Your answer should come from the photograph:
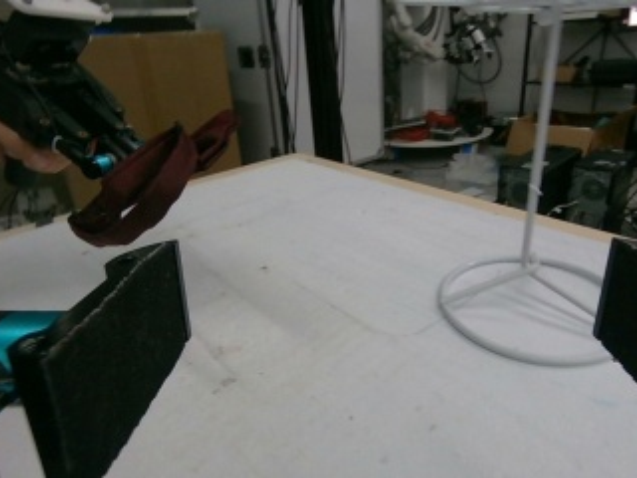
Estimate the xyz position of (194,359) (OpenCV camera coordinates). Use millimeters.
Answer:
(-84, 82, 300)

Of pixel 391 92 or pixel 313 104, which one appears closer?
pixel 313 104

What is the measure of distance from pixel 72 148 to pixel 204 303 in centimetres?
14.9

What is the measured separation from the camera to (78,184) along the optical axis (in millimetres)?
1848

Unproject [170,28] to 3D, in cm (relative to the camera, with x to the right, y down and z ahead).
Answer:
(-69.9, -99.5, 208.2)

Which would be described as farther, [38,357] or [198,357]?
[198,357]

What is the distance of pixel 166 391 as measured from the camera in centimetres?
27.5

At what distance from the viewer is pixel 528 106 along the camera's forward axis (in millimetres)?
3121

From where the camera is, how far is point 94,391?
6.3 cm

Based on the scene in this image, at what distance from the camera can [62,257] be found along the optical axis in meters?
0.472

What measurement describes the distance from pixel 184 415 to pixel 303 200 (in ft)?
1.158

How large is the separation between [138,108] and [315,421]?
192.0cm

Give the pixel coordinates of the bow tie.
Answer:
(146, 184)

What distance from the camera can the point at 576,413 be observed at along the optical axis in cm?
22.6

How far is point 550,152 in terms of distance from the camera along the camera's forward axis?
1.679m

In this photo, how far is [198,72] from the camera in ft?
6.496

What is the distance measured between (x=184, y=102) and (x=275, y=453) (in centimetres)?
198.0

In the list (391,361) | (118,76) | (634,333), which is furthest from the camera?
(118,76)
